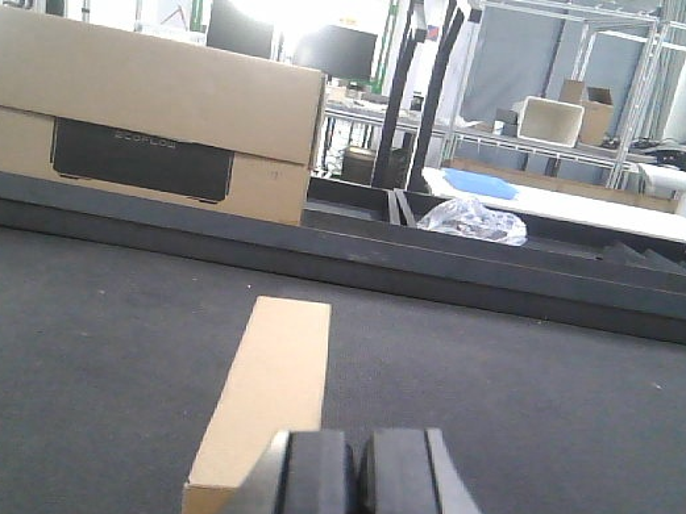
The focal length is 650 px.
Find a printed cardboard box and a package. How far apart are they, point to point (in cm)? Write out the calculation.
Printed cardboard box: pixel (137, 118), depth ≈ 91.1 cm
Package: pixel (266, 395), depth ≈ 34.3 cm
Offset across the image ≈ 38.6 cm
Depth offset = 91.1 - 34.3 = 56.8 cm
Straight-line distance = sqrt(offset across the image^2 + depth offset^2) = sqrt(38.6^2 + 56.8^2) = 68.7 cm
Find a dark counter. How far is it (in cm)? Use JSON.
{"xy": [573, 435], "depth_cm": 67.4}
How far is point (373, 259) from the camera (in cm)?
96.0
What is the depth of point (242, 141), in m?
0.927
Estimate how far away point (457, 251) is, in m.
1.205
